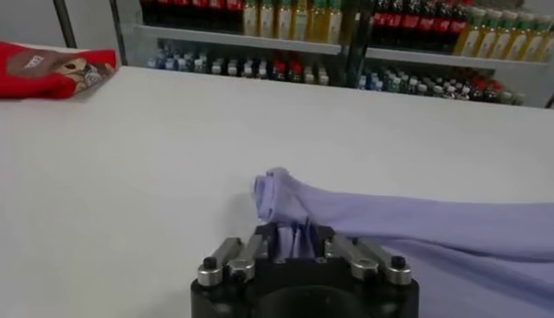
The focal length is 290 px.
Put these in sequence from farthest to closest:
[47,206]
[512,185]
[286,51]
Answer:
[286,51], [512,185], [47,206]

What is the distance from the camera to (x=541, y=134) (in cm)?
45.8

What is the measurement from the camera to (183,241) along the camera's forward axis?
22.2 cm

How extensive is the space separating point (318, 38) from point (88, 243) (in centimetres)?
125.0

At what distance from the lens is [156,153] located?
0.315 m

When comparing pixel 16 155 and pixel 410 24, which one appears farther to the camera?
pixel 410 24

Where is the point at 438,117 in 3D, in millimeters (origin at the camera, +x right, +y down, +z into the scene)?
(270, -76, 475)

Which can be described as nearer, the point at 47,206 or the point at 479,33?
the point at 47,206

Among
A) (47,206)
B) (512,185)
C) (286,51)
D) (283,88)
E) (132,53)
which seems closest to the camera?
(47,206)

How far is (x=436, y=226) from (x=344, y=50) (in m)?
1.106

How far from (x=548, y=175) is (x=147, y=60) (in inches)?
56.88

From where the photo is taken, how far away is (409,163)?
1.135 feet

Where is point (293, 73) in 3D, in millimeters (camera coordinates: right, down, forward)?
(73, -416, 1324)

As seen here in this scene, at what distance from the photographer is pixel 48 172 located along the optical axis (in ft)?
0.893

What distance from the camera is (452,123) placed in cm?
46.0

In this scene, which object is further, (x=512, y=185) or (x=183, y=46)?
(x=183, y=46)

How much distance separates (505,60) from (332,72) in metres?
0.787

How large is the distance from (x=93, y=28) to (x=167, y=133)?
1957 millimetres

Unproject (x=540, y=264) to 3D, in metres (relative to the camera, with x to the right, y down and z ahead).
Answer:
(0.222, 0.085, 0.239)

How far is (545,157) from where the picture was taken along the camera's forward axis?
0.392 metres

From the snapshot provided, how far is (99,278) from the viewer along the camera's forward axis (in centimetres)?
19.0

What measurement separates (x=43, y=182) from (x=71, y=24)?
2.077 meters

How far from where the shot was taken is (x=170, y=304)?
181 millimetres
